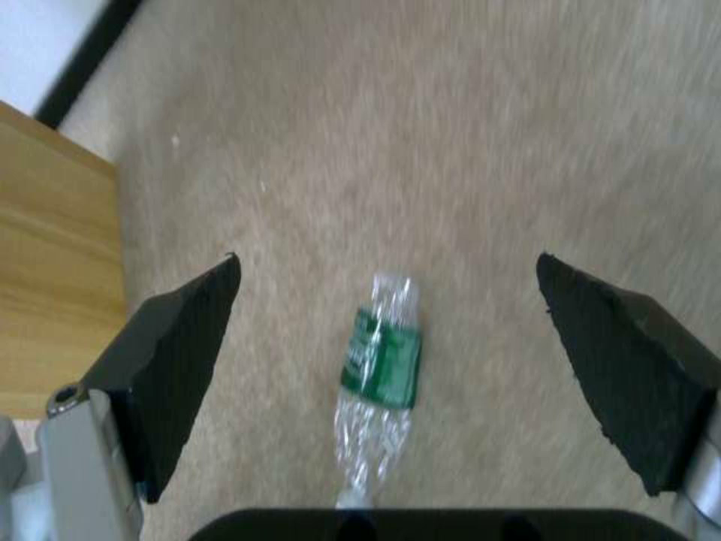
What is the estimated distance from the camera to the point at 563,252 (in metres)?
0.278

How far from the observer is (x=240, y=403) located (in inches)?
15.27

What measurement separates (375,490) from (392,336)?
3.92 inches

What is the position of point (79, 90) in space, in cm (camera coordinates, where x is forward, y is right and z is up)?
(74.3, -58.1, 27.4)

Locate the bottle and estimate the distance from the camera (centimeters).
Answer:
(379, 361), 29.3 centimeters

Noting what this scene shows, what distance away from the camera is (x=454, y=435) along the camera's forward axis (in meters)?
0.287

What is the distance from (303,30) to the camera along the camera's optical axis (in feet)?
1.477

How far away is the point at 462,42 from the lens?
1.157ft

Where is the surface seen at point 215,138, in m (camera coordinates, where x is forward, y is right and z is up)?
(0.493, -0.199, 0.132)

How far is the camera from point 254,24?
0.502m

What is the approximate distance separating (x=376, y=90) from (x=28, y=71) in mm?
762

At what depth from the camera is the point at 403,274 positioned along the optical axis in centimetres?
33.3

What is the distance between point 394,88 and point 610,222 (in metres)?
0.218

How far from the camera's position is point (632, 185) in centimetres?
26.6

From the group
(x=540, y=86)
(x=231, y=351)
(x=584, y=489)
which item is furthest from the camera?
(x=231, y=351)

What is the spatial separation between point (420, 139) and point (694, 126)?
8.05 inches

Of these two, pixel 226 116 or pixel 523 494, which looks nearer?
pixel 523 494
